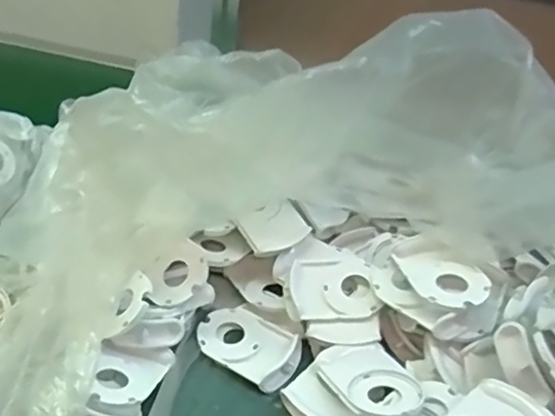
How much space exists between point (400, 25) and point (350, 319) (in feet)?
0.793

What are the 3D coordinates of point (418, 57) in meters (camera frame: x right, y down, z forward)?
(0.108, -0.116, 0.498)

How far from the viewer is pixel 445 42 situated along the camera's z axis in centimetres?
49.8

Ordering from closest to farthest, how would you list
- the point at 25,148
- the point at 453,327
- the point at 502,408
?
the point at 502,408
the point at 453,327
the point at 25,148

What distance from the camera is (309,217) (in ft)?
1.821

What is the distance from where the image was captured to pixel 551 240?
1.814ft

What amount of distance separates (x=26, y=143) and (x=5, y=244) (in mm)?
157

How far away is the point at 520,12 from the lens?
1.642 meters

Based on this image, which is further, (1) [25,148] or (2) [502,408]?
(1) [25,148]

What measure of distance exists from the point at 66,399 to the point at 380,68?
0.332m

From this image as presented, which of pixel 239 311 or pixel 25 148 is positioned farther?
pixel 25 148

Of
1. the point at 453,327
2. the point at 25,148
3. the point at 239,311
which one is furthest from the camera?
the point at 25,148

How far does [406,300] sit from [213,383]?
0.165 metres

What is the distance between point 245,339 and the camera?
494 millimetres

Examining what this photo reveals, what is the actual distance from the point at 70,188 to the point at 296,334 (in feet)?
0.694

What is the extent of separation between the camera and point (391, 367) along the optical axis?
1.523 ft

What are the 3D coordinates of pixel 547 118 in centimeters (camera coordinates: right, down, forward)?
(21.7, -7.1, 52.4)

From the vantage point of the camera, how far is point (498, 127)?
1.713ft

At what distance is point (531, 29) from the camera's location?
164.2 centimetres

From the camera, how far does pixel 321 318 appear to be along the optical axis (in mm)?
497

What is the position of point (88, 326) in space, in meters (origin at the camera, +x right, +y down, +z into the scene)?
(-0.129, 0.081, 0.406)

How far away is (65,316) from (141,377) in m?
0.072

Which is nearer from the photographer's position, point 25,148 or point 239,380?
point 239,380
